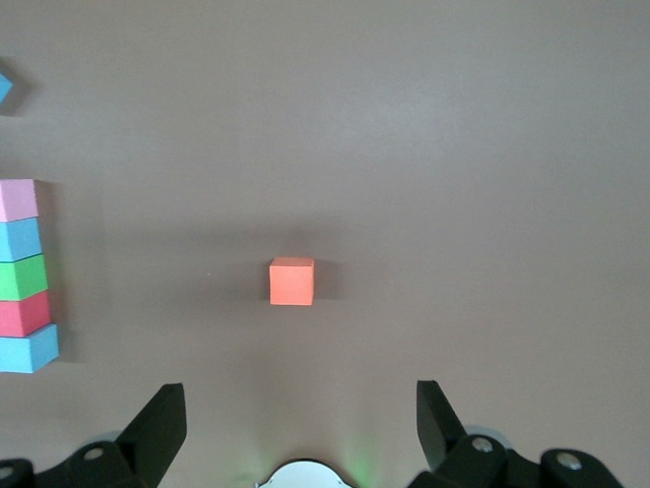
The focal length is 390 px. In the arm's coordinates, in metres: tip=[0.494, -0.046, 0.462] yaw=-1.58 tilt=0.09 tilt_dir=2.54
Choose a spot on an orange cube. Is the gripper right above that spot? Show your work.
Orange cube: pixel (291, 281)
Where the gripper would land: (332, 227)
Error right in the picture ≈ -0.058 m
Error up in the picture ≈ -0.073 m
Picture right, in the arm's axes = (cos(yaw), sin(yaw)) = (cos(-1.58), sin(-1.58)) = (-0.009, -1.000)
Picture up, in the arm's axes = (-sin(yaw), cos(yaw)) = (1.000, -0.009)
Move = error right × picture right + error up × picture up = -0.058 × (-0.009, -1.000) + (-0.073) × (1.000, -0.009) = (-0.072, 0.059) m
New position = tip + move = (0.494, -0.046) + (-0.072, 0.059) = (0.422, 0.013) m
Distance to move = √((-0.072)² + 0.059²) = 0.093 m
Lined up (within 0.02 m)? 0.093 ≥ 0.02, so no
